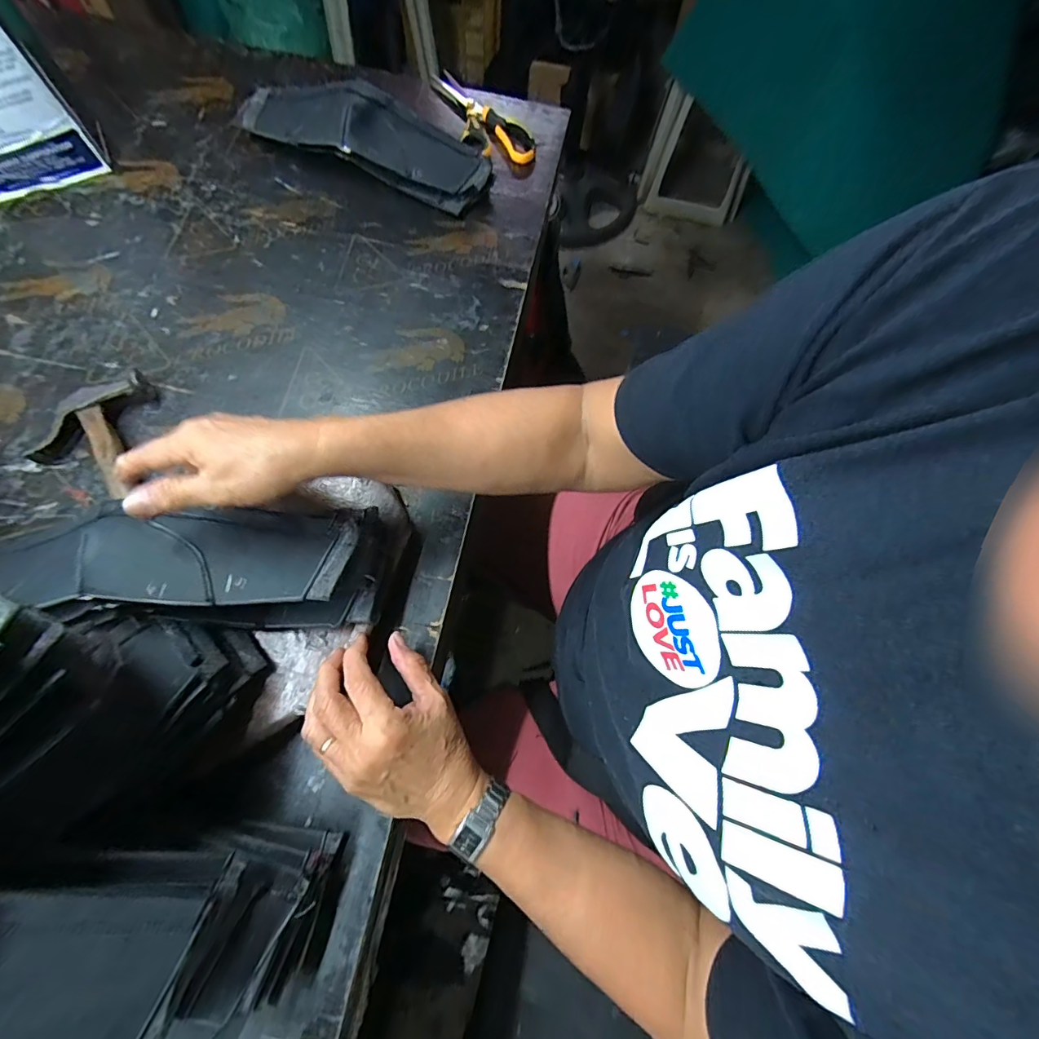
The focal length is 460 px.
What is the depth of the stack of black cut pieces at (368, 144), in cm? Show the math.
Edge pixels: (255, 90), (492, 185)
True size ~ 31.2 cm
Size in the image = sqrt((492 - 255)**2 + (185 - 90)**2) = 255 px
Distance = focal length * true size / size in the image = 460 * 31.2 / 255 = 56.3 cm
